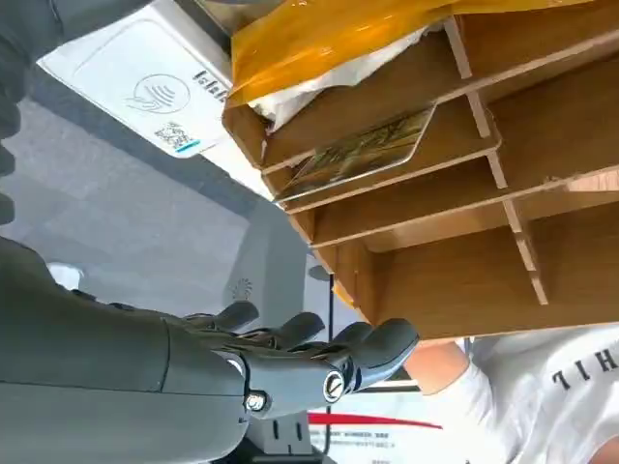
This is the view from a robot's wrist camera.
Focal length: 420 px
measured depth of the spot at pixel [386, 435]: 4749 mm
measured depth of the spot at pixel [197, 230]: 2161 mm
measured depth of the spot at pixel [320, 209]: 239 mm
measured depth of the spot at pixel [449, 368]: 668 mm
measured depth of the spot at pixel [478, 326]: 235 mm
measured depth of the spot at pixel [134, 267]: 2670 mm
